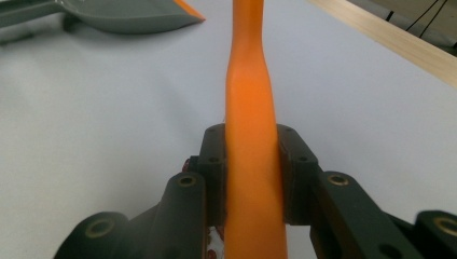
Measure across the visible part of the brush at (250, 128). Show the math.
Real size: about 2.0 cm
Edge pixels: (225, 130), (276, 128)
Size in pixels = sqrt((276 - 225)^2 + (130 - 128)^2) = 51 px
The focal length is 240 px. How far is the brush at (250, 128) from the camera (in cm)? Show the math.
Distance = focal length * real size / size in pixels = 240 * 2.0 / 51 = 9.4 cm
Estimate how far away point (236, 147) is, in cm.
8.9
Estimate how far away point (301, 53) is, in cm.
27.9
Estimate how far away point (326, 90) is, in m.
0.25
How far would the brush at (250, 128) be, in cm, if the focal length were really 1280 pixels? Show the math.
Distance = focal length * real size / size in pixels = 1280 * 2.0 / 51 = 50.2 cm
